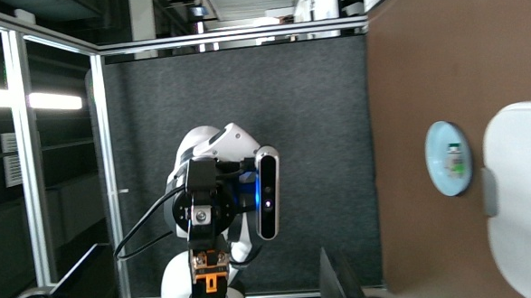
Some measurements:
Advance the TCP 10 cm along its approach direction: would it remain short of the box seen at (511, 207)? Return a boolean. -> true
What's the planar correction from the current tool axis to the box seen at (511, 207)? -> right 0.343 m, down 0.069 m
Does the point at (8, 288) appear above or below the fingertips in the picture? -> below
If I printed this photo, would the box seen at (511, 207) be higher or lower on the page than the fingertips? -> higher
